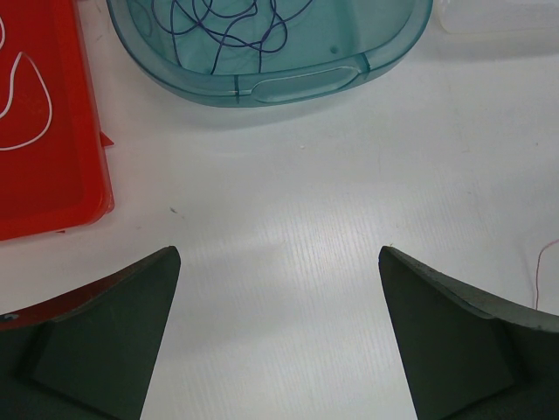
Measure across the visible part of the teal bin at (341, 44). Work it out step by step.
Actual span ≈ 20.7 cm
Opposite edges: (128, 53), (406, 53)
Apparent span = 406 - 128 = 278 px
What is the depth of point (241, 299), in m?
0.31
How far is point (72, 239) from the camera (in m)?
0.30
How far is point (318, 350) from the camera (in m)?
0.31
